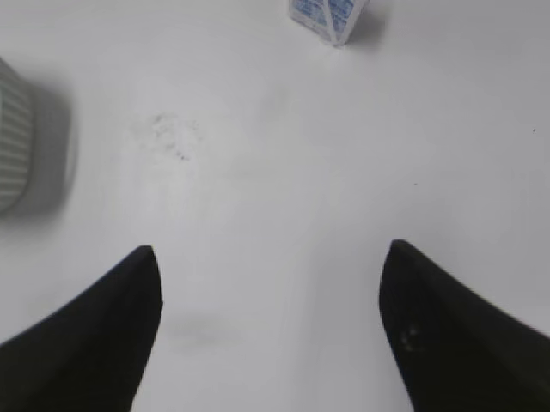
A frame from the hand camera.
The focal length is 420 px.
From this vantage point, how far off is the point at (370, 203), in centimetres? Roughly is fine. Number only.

39

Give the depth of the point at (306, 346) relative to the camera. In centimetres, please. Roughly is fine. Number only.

38

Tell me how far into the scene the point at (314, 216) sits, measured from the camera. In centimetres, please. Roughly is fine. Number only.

39

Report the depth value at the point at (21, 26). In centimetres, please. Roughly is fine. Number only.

39

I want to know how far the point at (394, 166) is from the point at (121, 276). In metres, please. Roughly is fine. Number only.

0.33

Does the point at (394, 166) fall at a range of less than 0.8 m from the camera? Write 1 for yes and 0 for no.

1

